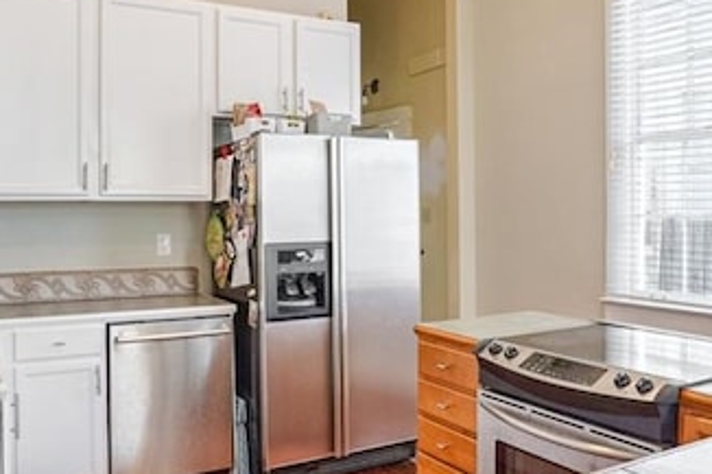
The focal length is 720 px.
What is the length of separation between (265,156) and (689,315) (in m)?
2.08

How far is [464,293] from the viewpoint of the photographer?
4.72 meters

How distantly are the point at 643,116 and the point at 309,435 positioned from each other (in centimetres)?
227

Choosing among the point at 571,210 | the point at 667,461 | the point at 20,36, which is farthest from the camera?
the point at 571,210

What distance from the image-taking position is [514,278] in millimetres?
4378

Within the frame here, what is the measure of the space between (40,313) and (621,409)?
8.19ft

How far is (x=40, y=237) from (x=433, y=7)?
3.12 metres

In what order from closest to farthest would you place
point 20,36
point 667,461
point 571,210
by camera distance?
point 667,461
point 20,36
point 571,210

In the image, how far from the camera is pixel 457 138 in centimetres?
470

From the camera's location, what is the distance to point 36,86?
10.7 feet

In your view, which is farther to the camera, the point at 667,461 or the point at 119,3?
the point at 119,3

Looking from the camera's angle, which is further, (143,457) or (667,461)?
(143,457)

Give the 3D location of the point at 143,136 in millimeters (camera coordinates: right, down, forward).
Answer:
(-1037, -496, 3518)

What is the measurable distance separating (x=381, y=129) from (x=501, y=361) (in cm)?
363

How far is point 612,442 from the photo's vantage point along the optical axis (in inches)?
74.8

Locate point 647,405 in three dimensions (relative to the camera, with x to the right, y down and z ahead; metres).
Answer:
(0.74, 0.42, 1.82)

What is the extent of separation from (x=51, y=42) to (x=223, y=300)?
1.47 meters

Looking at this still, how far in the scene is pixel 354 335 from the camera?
362 centimetres

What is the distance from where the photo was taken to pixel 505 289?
4.46 meters

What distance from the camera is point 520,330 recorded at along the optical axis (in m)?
2.56

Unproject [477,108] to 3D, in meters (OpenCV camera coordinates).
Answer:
(0.81, -0.86, 4.68)

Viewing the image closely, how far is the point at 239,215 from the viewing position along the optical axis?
3504mm
